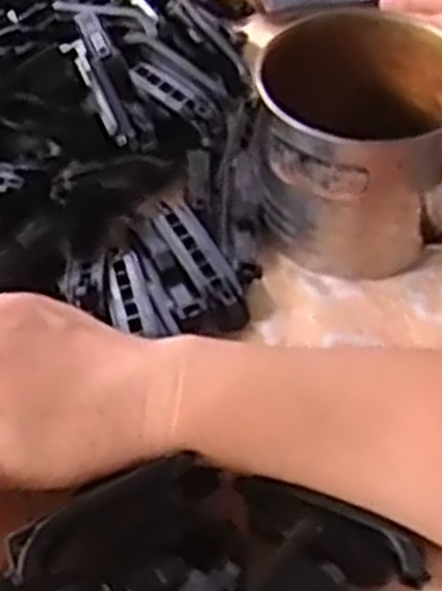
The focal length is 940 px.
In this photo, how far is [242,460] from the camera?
0.35 metres

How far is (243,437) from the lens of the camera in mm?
349

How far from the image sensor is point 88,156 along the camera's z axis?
1.465ft

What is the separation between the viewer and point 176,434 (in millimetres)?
346

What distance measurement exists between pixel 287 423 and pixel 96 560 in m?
0.08

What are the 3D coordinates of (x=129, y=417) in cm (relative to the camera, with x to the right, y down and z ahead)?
(-3.4, 4.4, 34.3)

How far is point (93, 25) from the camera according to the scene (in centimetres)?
49.1

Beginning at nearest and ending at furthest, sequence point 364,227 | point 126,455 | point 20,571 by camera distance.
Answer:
point 20,571 < point 126,455 < point 364,227

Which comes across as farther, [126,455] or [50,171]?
[50,171]

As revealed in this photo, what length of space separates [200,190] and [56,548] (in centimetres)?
20.8

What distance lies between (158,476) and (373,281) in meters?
0.16

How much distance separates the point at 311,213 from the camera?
426 mm

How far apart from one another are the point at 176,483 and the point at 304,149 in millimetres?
152

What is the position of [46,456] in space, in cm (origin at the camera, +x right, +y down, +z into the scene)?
(-6.4, 5.9, 34.2)

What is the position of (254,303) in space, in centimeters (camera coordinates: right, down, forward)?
(1.5, 0.3, 43.8)

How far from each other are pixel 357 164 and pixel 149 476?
156 mm

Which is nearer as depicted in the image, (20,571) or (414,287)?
(20,571)

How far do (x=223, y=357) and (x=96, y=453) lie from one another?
0.06 m

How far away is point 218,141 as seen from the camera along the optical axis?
1.586ft

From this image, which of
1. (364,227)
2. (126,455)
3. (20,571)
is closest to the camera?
(20,571)

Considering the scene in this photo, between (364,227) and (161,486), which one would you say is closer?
(161,486)

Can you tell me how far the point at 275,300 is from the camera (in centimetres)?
44.3

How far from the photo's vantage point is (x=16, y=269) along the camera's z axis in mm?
427
